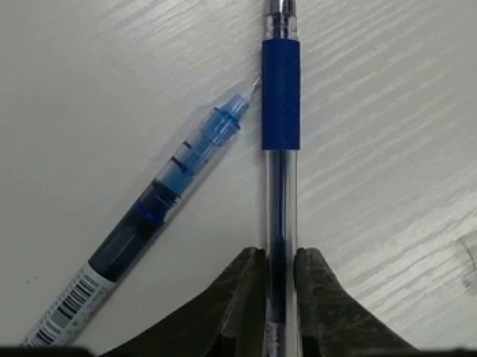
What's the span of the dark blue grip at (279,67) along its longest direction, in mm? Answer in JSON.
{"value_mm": 29}
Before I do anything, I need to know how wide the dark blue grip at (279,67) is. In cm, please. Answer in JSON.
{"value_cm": 1.0}
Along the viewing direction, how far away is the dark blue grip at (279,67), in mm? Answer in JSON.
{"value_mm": 140}
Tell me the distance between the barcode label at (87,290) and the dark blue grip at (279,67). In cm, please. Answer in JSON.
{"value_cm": 7.6}
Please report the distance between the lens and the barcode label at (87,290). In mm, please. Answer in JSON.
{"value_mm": 137}
